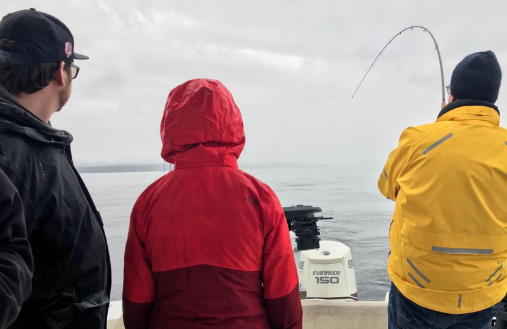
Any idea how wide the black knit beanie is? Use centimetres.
21 centimetres

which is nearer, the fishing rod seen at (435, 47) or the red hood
The red hood

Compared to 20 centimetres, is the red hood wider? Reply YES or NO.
YES

